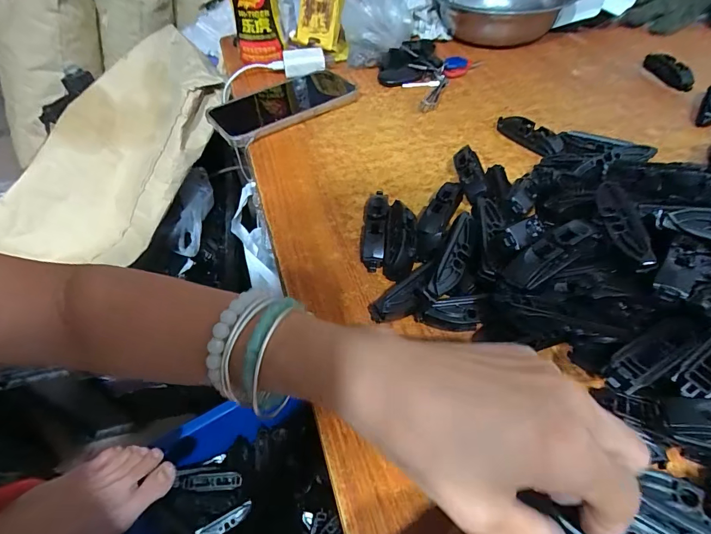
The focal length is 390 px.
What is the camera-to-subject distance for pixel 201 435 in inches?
22.34

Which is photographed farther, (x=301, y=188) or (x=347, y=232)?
(x=301, y=188)

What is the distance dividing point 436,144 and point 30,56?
4.444ft

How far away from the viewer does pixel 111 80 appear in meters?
0.71

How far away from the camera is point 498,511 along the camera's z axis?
14.2cm

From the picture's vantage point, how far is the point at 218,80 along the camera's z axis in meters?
0.65

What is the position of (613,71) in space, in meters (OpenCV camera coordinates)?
(0.324, -0.245, 0.485)

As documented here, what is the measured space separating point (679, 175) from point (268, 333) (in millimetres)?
291

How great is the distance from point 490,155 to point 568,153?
0.227 ft

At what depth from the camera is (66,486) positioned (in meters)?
0.37

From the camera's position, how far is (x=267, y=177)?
37.5 centimetres

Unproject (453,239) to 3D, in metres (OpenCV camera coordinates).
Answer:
(0.067, -0.019, 0.262)

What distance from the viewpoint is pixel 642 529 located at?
0.555 feet

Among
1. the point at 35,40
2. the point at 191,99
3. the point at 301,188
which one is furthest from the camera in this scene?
the point at 35,40

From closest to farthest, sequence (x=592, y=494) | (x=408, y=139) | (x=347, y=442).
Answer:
(x=592, y=494) < (x=347, y=442) < (x=408, y=139)

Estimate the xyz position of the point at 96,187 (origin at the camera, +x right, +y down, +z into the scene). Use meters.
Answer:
(-0.466, -0.142, 0.693)

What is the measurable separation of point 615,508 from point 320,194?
294mm

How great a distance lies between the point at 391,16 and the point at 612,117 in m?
0.29

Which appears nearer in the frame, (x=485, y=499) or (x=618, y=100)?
(x=485, y=499)

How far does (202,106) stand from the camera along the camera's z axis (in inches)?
26.53

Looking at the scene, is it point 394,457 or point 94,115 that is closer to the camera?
point 394,457

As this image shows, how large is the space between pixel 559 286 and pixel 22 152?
5.063 feet

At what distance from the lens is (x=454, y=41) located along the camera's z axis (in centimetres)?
56.6
